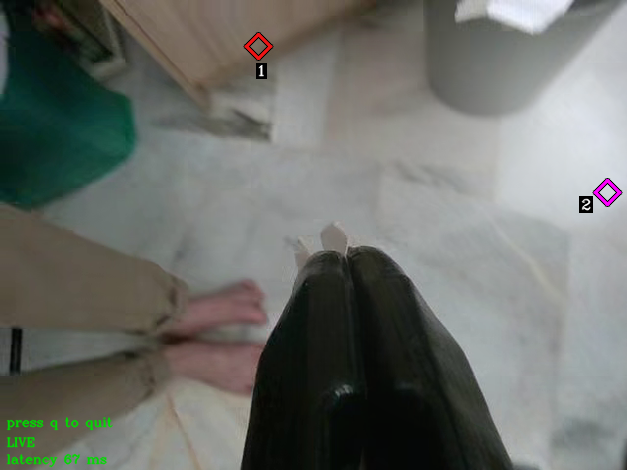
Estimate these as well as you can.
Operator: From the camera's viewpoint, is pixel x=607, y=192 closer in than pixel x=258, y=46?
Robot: yes
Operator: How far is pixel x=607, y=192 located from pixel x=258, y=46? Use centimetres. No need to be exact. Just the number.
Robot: 71
